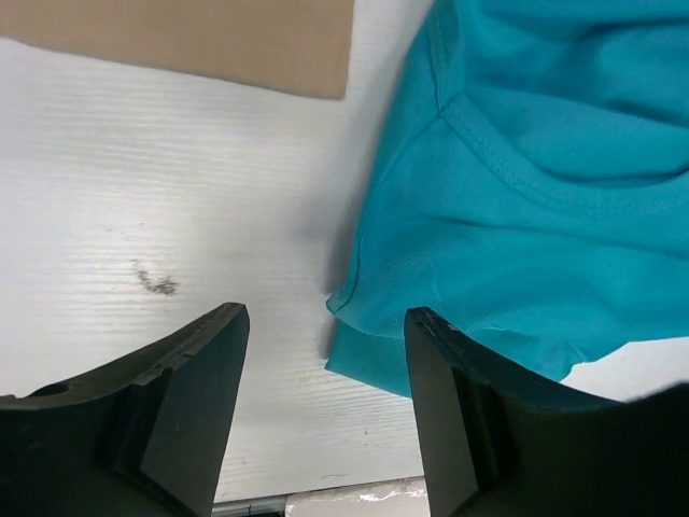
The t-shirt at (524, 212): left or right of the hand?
right

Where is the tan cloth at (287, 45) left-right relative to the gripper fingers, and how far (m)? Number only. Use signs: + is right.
-0.016

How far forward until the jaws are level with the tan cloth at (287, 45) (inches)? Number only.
3.7

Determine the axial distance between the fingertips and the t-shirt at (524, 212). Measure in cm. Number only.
5.5

